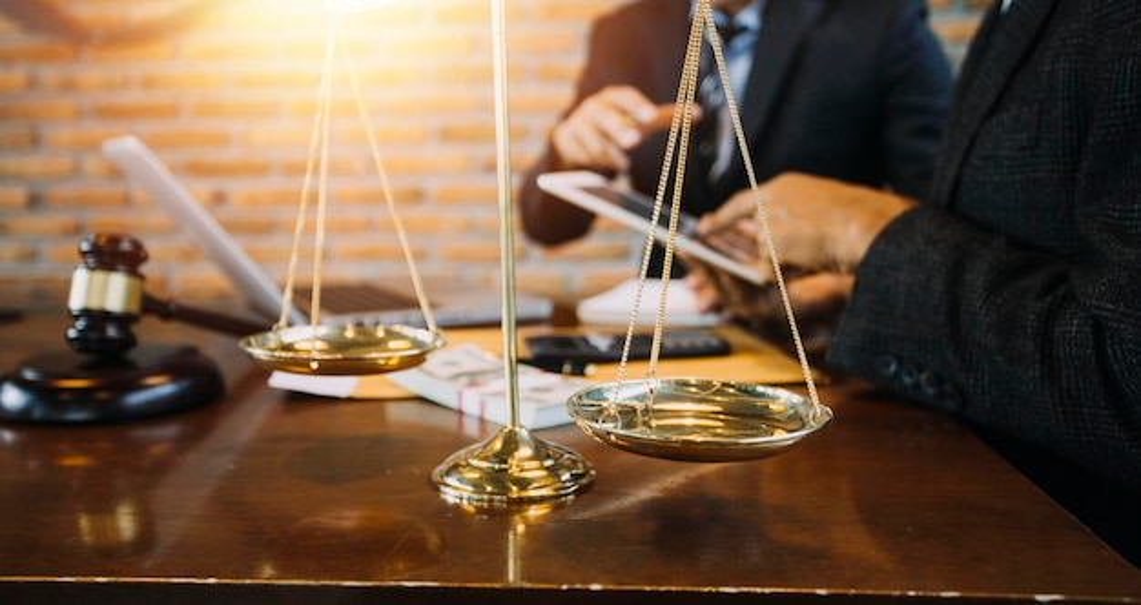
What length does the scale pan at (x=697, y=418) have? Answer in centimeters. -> 12.9 cm
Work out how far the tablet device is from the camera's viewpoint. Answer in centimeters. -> 112.4 cm
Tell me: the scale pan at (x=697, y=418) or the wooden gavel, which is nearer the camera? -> the scale pan
